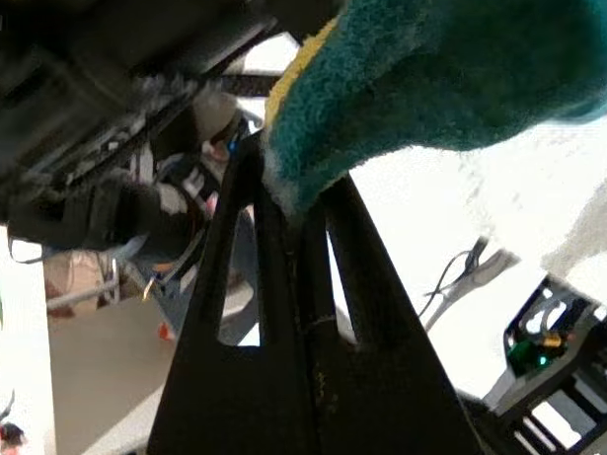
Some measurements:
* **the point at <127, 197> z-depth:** 58.8 centimetres
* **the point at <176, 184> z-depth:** 66.8 centimetres
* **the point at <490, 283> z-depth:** 116.5 centimetres
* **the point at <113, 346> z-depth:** 212.5 centimetres
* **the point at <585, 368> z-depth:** 105.0 centimetres
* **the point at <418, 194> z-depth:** 42.3 centimetres
